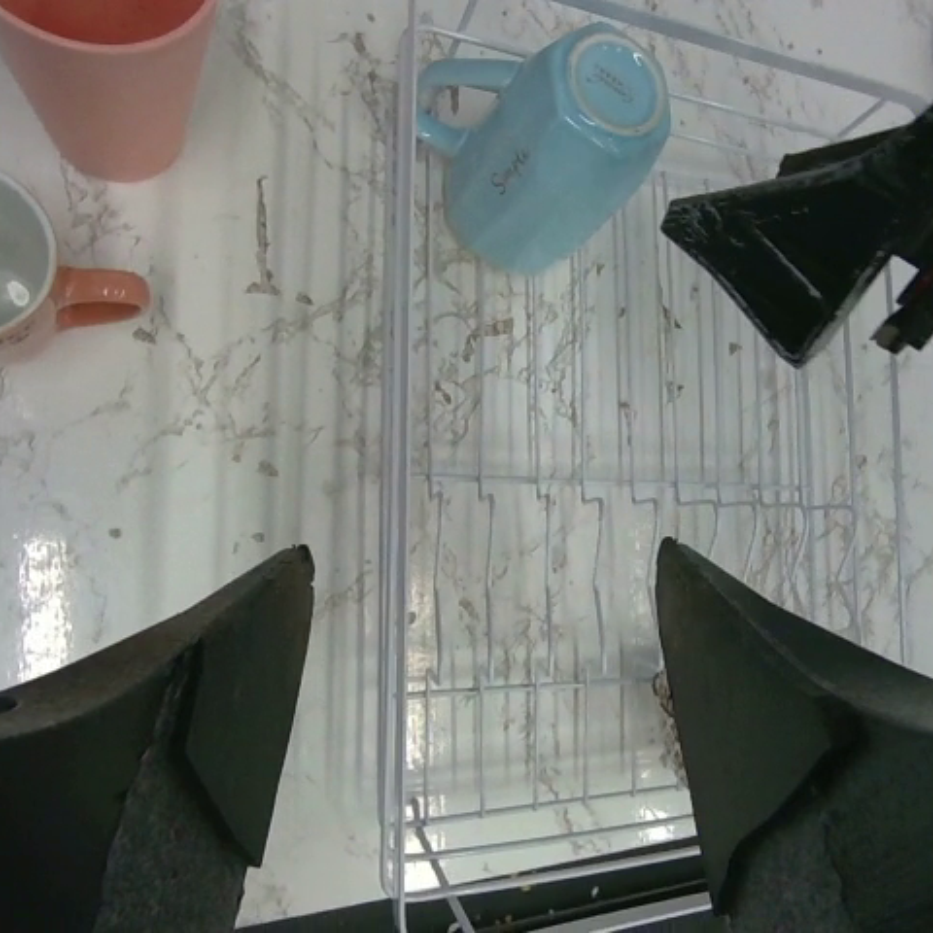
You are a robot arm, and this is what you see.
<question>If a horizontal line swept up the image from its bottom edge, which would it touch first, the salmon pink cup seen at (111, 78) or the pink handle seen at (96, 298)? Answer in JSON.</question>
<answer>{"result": "the pink handle"}</answer>
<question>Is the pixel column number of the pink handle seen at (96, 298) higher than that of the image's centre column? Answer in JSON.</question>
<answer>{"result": "no"}</answer>
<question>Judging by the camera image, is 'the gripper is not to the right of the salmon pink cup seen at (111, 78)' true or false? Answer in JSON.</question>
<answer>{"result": "false"}</answer>
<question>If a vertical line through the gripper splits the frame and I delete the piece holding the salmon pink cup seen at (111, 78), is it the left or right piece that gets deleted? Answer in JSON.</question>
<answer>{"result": "left"}</answer>
